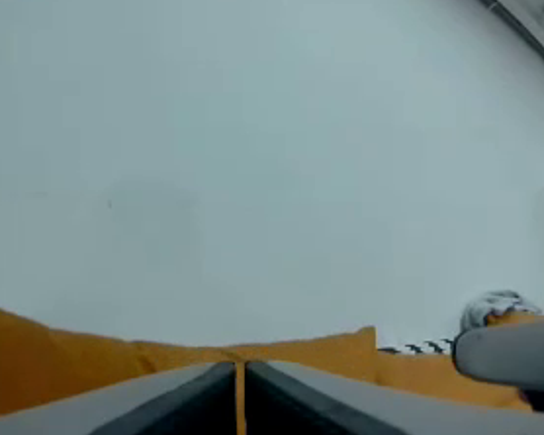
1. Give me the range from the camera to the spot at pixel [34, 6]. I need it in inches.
16.1
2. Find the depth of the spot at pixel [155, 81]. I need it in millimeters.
495
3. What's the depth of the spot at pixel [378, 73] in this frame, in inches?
30.5
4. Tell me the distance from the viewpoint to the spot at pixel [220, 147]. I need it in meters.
0.520
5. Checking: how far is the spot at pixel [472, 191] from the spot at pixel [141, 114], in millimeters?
914
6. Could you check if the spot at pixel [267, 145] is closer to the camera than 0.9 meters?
Yes
